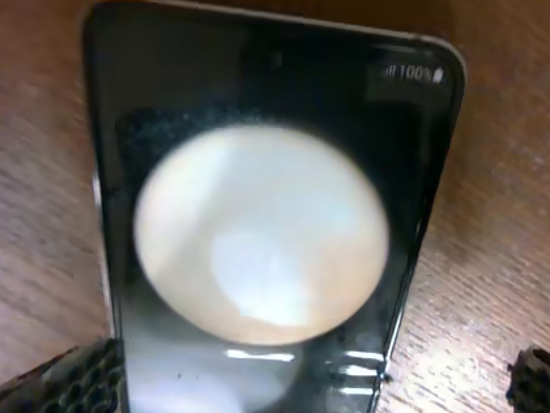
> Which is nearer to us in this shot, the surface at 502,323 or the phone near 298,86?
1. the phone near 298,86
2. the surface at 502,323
1. the phone near 298,86
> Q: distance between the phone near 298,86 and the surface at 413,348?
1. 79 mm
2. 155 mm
1. 79 mm
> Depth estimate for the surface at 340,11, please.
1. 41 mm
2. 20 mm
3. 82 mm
3. 82 mm
